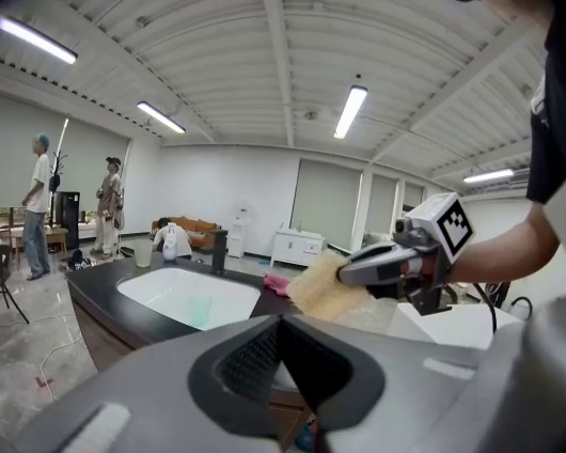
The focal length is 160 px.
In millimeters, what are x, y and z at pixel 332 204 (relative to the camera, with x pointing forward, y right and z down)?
(3797, 1197, -536)

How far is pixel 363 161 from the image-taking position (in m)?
3.598

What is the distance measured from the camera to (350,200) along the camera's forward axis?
3763 mm

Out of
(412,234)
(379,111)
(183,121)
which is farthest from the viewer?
(183,121)

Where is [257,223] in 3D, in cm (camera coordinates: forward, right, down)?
(382.5, -60.3, -6.8)

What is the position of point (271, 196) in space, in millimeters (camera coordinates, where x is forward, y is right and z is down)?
(3798, -264, -730)

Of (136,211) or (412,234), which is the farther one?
(136,211)

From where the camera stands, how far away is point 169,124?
239.7 centimetres

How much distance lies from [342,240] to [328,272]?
387.5cm

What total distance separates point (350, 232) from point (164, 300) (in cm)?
396.9

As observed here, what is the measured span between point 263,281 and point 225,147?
4.125 metres

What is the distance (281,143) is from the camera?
3.491m

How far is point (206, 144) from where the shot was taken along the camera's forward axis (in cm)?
381.0

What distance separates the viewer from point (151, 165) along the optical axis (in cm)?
363.2

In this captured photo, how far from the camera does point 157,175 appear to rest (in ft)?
12.762

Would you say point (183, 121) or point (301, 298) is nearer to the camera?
point (301, 298)

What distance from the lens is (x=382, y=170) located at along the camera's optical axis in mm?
3543

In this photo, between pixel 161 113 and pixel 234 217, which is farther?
pixel 234 217

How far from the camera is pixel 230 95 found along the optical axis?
85.15 inches

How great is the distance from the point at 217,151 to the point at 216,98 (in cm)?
168.6

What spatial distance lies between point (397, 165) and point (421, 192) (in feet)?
3.931

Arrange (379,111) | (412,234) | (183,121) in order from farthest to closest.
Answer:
(183,121) > (379,111) > (412,234)

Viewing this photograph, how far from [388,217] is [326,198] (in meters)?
1.670
